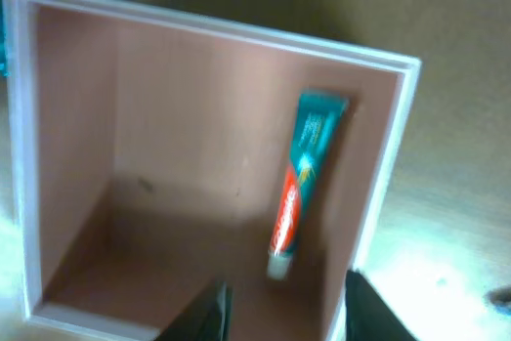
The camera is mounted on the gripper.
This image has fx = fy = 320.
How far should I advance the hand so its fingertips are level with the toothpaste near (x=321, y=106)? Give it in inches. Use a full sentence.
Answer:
In the pointing direction, the distance still to close between the jaws and the toothpaste near (x=321, y=106) is 6.3 in.
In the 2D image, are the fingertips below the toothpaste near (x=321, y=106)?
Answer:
Yes.
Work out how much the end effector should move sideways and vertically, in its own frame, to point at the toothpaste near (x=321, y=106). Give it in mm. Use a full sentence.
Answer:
In the gripper frame, pointing the fingers straight at the toothpaste near (x=321, y=106) calls for a shift of 33 mm right and 21 mm up.
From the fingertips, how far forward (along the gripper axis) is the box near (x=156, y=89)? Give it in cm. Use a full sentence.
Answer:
In the pointing direction, the distance still to close between the jaws and the box near (x=156, y=89) is 18.1 cm.
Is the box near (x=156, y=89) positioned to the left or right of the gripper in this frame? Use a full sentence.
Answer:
From the hand's current position, the box near (x=156, y=89) is to the left.
